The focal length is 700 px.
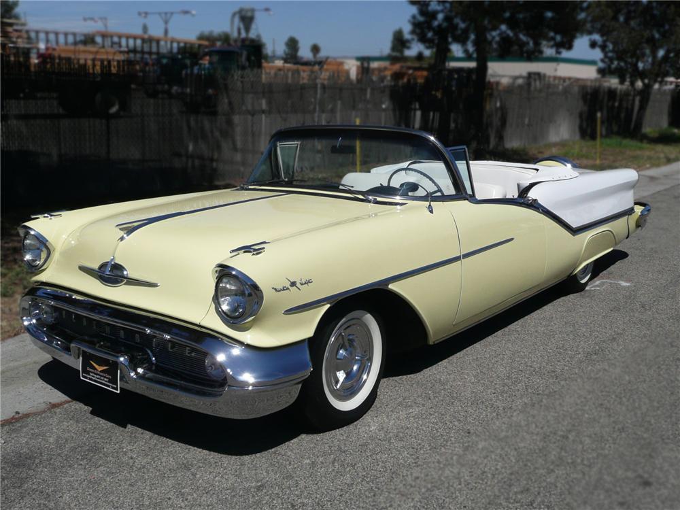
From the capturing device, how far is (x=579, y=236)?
211 inches

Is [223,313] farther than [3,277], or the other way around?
[3,277]

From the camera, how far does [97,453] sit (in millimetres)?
3441

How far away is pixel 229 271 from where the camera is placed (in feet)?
10.1

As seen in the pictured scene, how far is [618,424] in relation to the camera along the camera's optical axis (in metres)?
3.42

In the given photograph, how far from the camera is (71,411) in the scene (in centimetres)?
392

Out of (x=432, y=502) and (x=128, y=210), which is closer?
(x=432, y=502)

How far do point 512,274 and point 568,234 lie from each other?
92 cm

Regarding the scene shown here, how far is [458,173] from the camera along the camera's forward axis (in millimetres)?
4457

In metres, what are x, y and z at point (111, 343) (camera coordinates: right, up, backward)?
(-1.14, -0.44, -3.47)

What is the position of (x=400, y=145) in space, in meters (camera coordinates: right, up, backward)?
(0.38, 0.70, -4.45)

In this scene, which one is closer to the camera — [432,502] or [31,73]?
[432,502]

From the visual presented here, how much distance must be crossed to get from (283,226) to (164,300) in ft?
2.42

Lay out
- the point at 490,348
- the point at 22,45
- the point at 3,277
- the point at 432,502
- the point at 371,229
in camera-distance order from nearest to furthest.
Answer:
the point at 432,502 < the point at 371,229 < the point at 490,348 < the point at 3,277 < the point at 22,45

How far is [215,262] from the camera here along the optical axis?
3262mm

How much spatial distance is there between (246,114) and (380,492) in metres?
10.9

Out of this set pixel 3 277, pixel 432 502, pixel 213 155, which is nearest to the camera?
pixel 432 502

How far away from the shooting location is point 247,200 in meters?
4.45

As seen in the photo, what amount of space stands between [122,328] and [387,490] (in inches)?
58.4

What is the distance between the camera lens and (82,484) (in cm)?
317

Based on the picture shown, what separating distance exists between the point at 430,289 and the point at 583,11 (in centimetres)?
1461

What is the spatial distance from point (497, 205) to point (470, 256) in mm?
575

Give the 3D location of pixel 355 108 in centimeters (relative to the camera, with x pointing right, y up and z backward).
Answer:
(34, 327, -1556)
